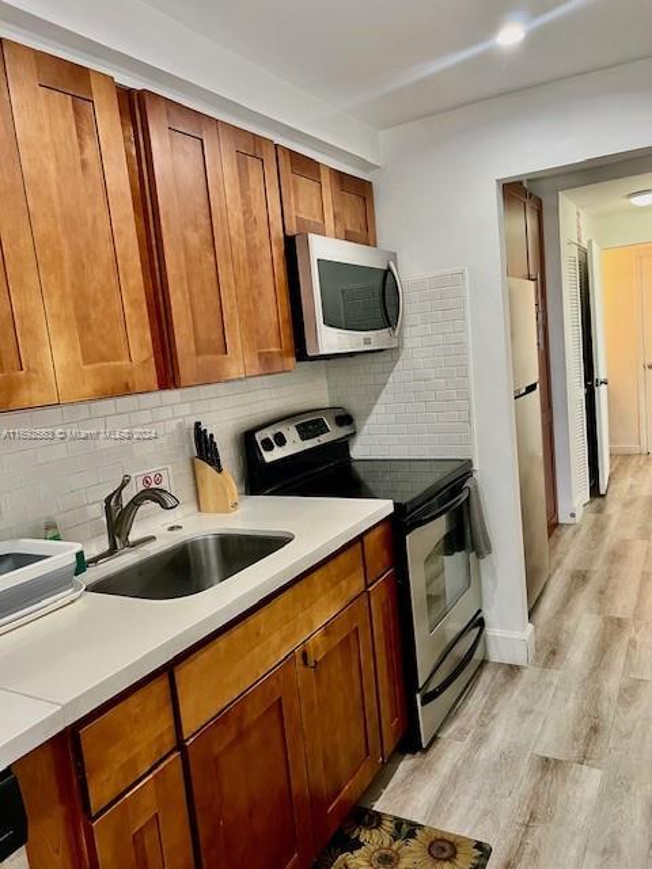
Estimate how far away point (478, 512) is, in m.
2.666
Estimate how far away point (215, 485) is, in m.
2.203
